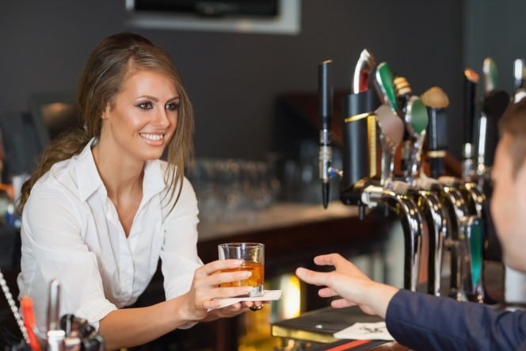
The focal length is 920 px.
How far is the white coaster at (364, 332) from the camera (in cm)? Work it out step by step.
Edge pixels: (333, 336), (393, 337)
True size ≈ 14.7 cm
Size in the image = sqrt((393 - 333)^2 + (337 - 336)^2) = 60 px
Distance from the camera = focal length * true size / size in the image = 920 * 14.7 / 60 = 225.4 cm
